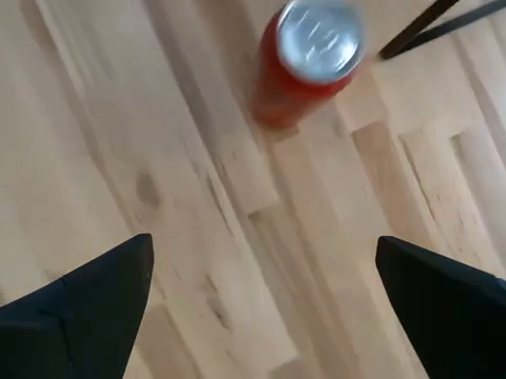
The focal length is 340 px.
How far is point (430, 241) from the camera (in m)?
0.333
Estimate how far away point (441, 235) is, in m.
0.334
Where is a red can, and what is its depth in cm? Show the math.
Position in the image: (311, 53)
Edges: (260, 56), (353, 71)
Span in pixels = √((353 − 260)² + (71 − 56)²) = 94 px
Physical span ≈ 5.7 cm
Distance from the camera = focal length × physical span / span in pixels = 340 × 5.7 / 94 = 20.6 cm
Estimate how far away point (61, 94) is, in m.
0.310
